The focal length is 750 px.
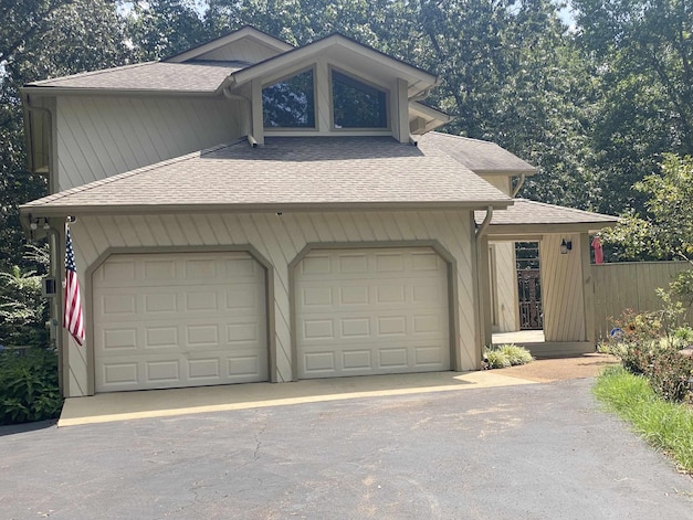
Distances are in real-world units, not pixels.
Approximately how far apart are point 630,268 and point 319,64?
27.4 ft

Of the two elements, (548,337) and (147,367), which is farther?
(548,337)

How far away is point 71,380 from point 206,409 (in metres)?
2.69

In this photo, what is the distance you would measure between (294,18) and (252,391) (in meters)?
27.6

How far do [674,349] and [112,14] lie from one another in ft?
75.1

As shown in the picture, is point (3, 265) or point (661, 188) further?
point (3, 265)

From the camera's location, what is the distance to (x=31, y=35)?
2542 centimetres

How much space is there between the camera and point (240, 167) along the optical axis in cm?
1325

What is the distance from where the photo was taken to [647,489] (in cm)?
600

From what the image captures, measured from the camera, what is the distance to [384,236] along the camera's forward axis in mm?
13126

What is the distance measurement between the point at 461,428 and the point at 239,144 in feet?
26.3

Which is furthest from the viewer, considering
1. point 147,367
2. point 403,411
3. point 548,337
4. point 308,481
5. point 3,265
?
point 3,265

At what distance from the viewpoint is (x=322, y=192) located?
12.5 metres

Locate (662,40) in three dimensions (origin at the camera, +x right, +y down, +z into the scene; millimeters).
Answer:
(12483, -8686, 29765)

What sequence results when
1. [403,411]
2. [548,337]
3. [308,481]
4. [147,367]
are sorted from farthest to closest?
[548,337] → [147,367] → [403,411] → [308,481]

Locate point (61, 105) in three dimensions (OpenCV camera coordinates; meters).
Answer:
(-5.60, -3.04, 14.80)

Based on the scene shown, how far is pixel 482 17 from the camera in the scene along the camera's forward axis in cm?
3379

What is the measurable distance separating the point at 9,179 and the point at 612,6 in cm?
2436

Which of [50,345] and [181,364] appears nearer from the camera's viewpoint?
[181,364]

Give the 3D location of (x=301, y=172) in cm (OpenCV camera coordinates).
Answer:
(-80, -154, 1325)

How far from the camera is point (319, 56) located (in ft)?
48.8

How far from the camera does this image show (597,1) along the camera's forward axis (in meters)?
31.1

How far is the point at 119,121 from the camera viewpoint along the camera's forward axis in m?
15.2
